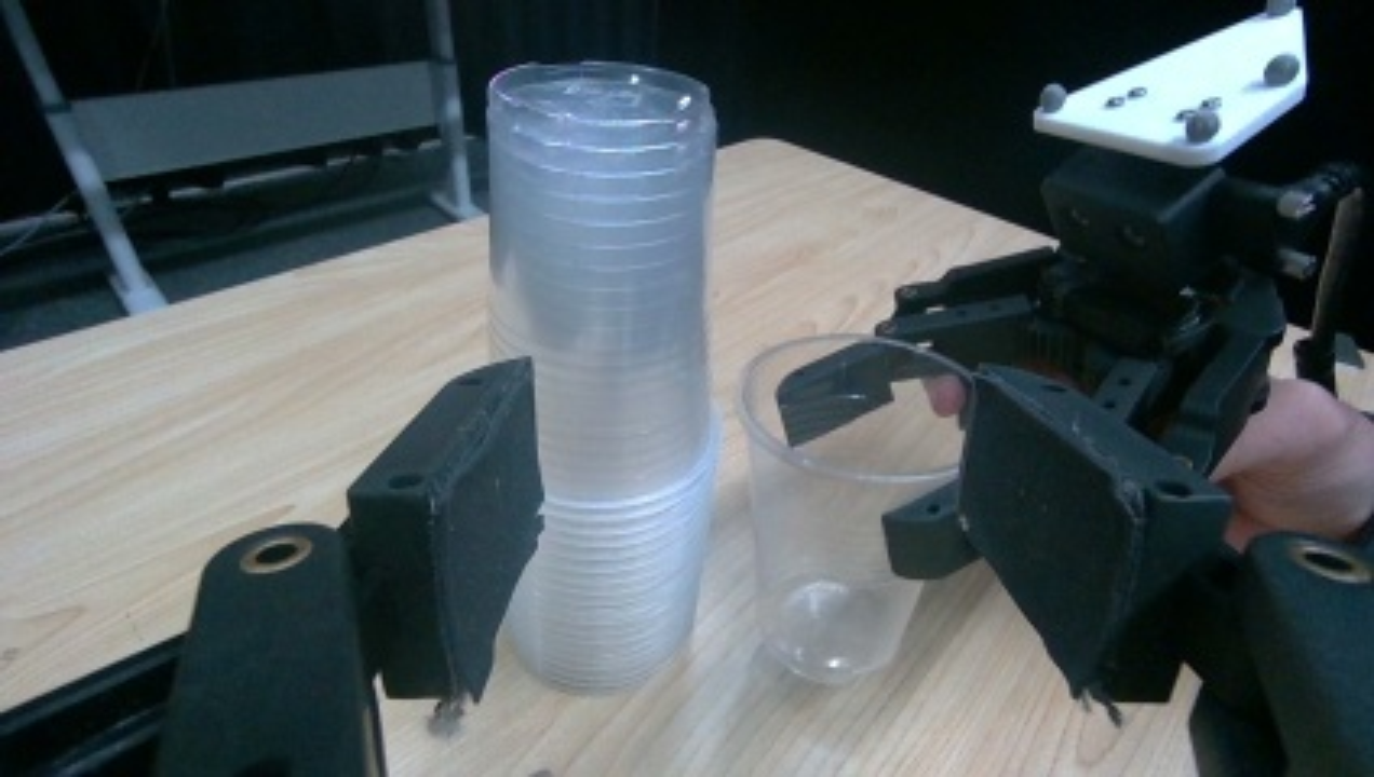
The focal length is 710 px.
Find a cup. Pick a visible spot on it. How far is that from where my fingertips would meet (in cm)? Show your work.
Where the fingertips would meet: at (746, 435), depth ≈ 11.4 cm
Cup: at (857, 445), depth ≈ 23.1 cm
Ahead = object depth - fingertip depth = 23.1 - 11.4 = 11.7 cm
Right of the fingertips ≈ 4.6 cm
Down from the fingertips ≈ 1.1 cm
Total distance = sqrt(ahead^2 + right^2 + down^2) = sqrt(11.7^2 + 4.6^2 + 1.1^2) = 12.6 cm
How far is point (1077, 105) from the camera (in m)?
0.194
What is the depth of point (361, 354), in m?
0.380
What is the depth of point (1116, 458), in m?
0.074
